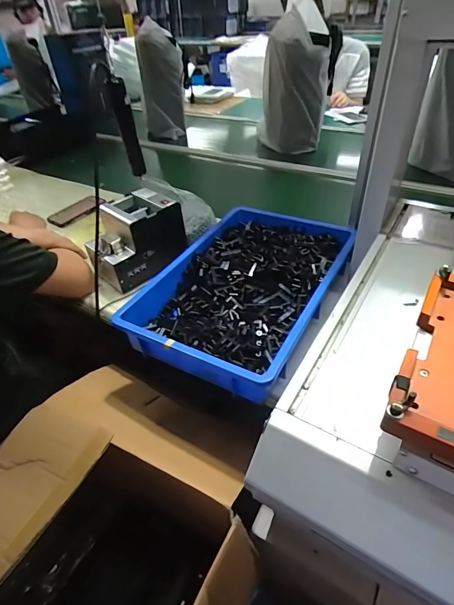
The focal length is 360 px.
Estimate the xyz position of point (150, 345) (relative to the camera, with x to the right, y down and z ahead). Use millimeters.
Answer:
(-129, 72, 612)

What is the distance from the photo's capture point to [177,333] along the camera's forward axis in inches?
24.92

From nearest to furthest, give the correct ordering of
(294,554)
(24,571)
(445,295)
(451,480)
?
(451,480) < (445,295) < (294,554) < (24,571)

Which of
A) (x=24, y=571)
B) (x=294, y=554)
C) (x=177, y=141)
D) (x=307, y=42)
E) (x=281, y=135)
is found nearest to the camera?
(x=294, y=554)

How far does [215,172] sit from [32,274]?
99.4 cm

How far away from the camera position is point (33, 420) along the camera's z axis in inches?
23.66

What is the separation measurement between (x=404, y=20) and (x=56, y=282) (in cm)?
66.9

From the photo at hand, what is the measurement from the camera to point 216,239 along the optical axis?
31.13 inches

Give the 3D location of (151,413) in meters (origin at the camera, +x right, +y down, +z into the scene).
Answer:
(-0.139, 0.205, 0.672)

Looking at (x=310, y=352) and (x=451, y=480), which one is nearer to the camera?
(x=451, y=480)

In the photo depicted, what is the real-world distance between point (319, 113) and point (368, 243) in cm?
87.7

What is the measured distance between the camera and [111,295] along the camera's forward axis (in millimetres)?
812

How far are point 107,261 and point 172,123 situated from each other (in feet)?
3.494

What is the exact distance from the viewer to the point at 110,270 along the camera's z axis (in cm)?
82.3

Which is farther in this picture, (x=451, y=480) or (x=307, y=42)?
(x=307, y=42)

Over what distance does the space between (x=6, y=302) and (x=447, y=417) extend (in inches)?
36.66

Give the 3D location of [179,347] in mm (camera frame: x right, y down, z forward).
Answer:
(-71, 68, 547)

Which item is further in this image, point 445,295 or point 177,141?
point 177,141

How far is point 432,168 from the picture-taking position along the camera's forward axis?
43.84 inches

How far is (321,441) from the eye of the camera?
13.70 inches

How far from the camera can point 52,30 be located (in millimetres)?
2055

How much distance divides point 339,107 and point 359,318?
1664 millimetres

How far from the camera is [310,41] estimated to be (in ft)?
3.529
